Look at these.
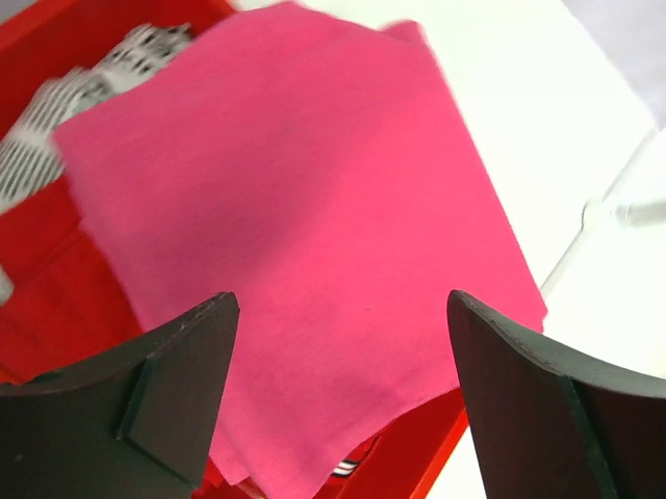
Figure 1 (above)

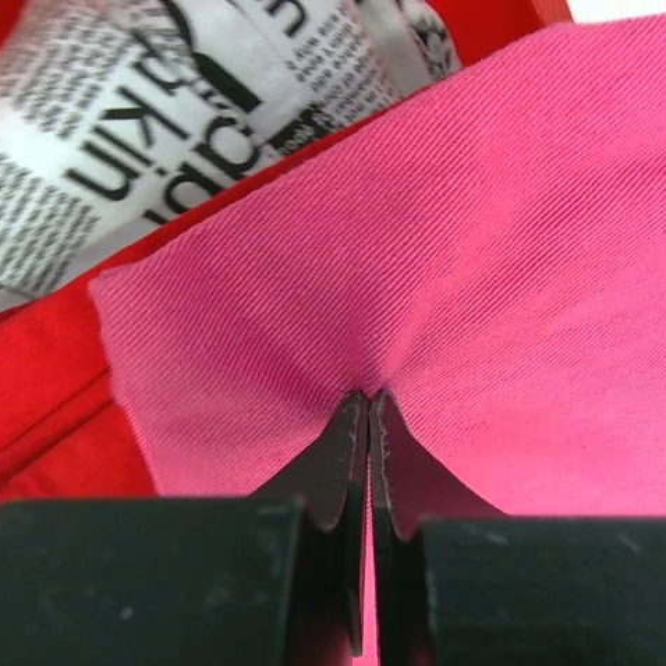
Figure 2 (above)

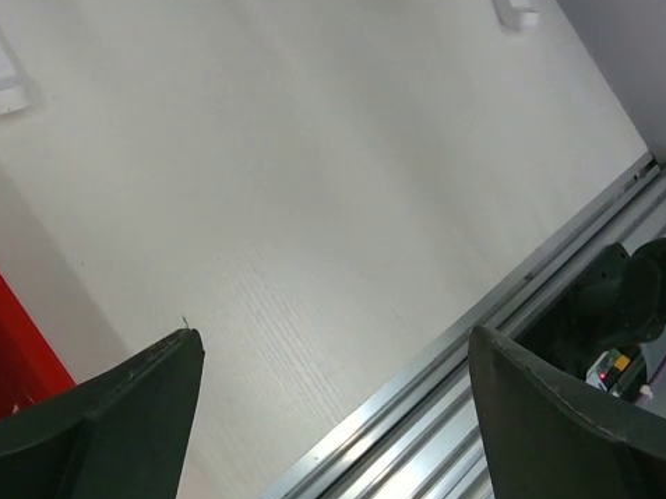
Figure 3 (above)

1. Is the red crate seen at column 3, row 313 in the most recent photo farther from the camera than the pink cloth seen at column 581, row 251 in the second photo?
Yes
